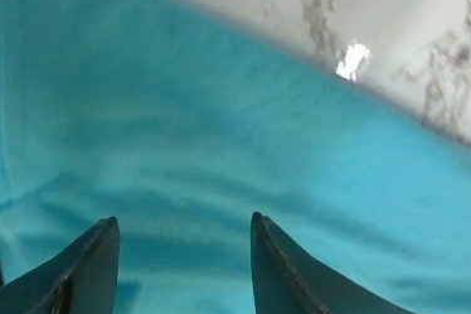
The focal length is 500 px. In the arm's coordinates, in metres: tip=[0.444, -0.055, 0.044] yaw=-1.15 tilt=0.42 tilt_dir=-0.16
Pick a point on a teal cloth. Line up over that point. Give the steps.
Teal cloth: pixel (67, 96)
Where the gripper would land: (163, 180)
Offset right in the picture ~ -0.028 m
Offset up in the picture ~ 0.035 m
Picture right, in the arm's axes = (cos(yaw), sin(yaw)) = (cos(-1.15), sin(-1.15)) = (0.408, -0.913)
Picture up, in the arm's axes = (-sin(yaw), cos(yaw)) = (0.913, 0.408)
Move = offset right * picture right + offset up * picture up = -0.028 * (0.408, -0.913) + 0.035 * (0.913, 0.408) = (0.021, 0.040) m
New position = tip + move = (0.444, -0.055) + (0.021, 0.040) = (0.465, -0.015) m
Length of the move = sqrt(0.021**2 + 0.040**2) = 0.045 m
Lined up before the move (within 0.02 m)? 0.045 >= 0.02, so no
